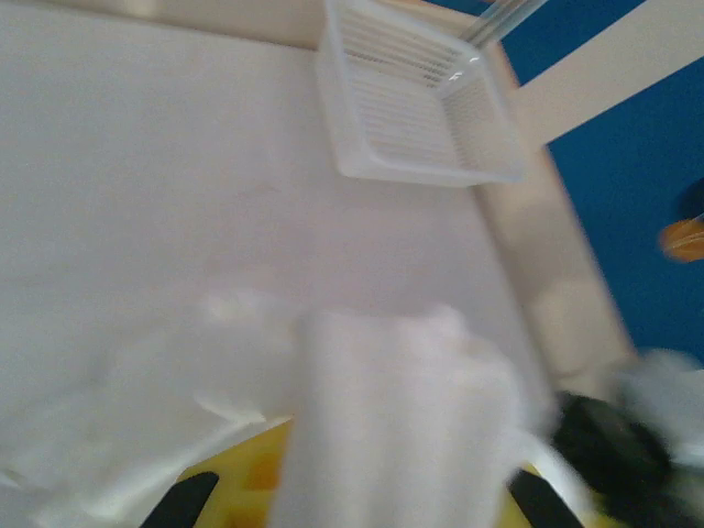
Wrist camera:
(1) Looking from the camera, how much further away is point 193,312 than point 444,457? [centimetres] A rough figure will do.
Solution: How much farther point 193,312 is than point 444,457 from the camera: 36cm.
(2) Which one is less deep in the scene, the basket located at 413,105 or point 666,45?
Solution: In the comparison between the basket located at 413,105 and point 666,45, the closer to the camera is point 666,45.
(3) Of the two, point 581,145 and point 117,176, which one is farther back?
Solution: Of the two, point 581,145 and point 117,176, the farther is point 581,145.
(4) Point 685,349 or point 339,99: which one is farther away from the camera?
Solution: Of point 685,349 and point 339,99, the camera is farther from point 685,349.
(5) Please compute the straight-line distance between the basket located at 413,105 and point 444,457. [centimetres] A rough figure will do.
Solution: The straight-line distance between the basket located at 413,105 and point 444,457 is 75cm.
